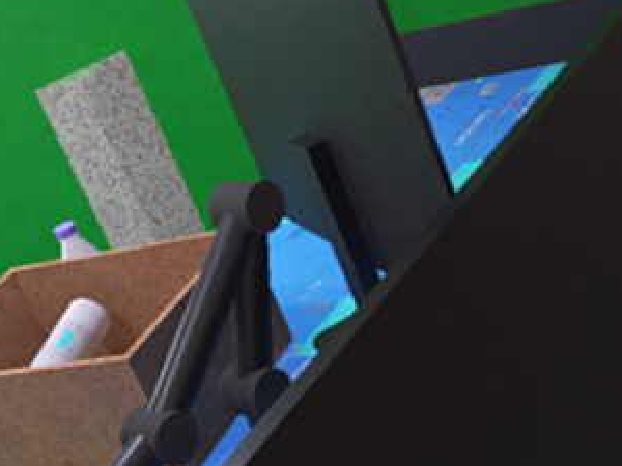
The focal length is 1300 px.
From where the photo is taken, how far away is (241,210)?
1.25 meters

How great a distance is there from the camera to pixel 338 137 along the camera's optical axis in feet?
4.66

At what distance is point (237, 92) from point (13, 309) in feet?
1.47

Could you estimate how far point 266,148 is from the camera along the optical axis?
1.70 meters

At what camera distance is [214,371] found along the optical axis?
153.2cm

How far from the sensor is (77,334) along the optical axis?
170.1 cm

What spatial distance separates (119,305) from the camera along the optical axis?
177.5 centimetres

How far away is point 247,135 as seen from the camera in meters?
1.76

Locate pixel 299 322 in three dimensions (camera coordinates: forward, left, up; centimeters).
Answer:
(173.5, 1.6, -11.9)

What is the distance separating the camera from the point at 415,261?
106.3 centimetres

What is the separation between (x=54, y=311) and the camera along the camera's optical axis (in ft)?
6.01

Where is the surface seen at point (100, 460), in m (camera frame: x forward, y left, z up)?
(1.499, 0.245, -0.265)

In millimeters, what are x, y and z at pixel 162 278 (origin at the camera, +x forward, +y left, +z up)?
(1719, 197, -60)
